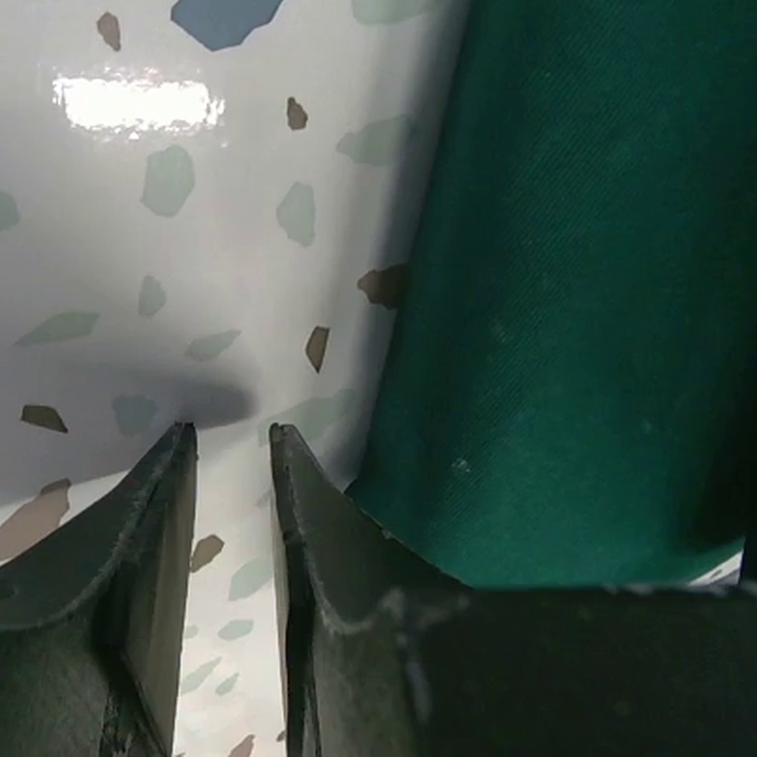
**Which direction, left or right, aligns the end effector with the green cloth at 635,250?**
Right

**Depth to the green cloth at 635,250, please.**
5.1 in

